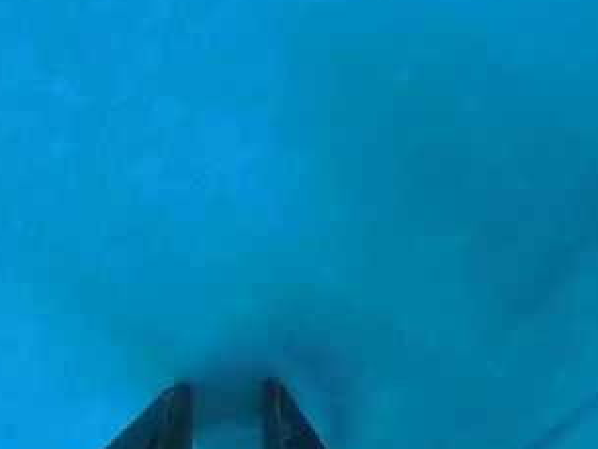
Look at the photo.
Q1. Compute the depth of the surface at column 120, row 215 in camera coordinates.
A1. About 12.9 centimetres.

Q2. Compute the depth of the surface at column 450, row 196 in camera coordinates.
A2. About 12.7 centimetres.

Q3. Compute the depth of the surface at column 481, row 71 in camera coordinates.
A3. About 11.8 centimetres.

Q4. Compute the depth of the surface at column 110, row 168 in camera coordinates.
A4. About 12.5 centimetres.

